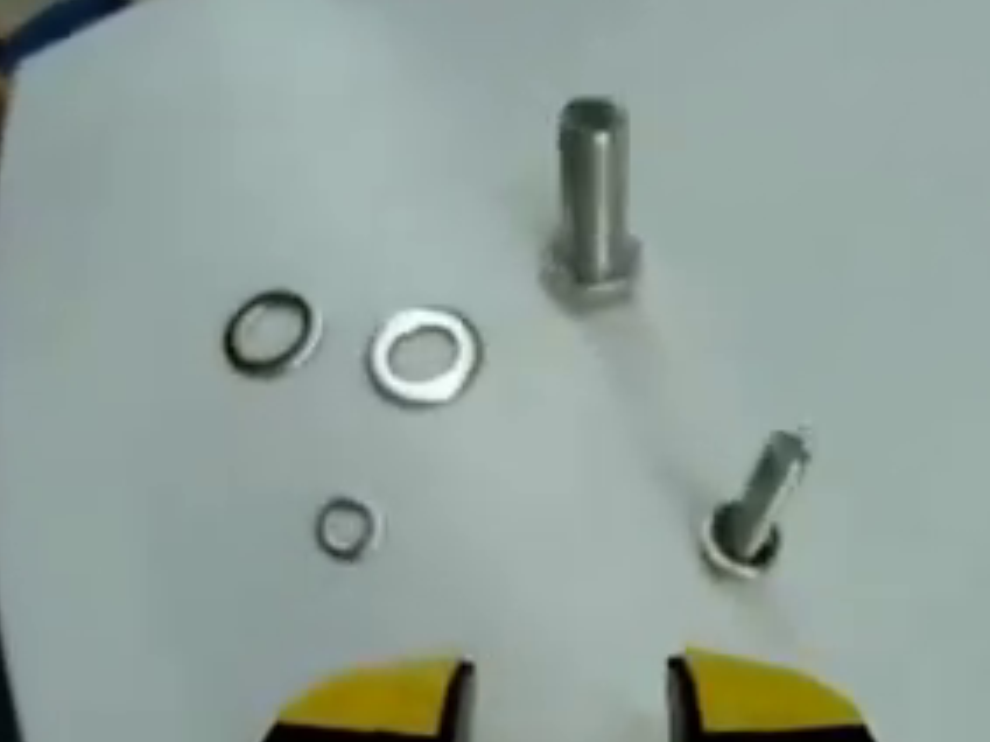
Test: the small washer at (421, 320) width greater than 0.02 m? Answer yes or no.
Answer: yes
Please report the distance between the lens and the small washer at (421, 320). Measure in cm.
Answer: About 23.7 cm.
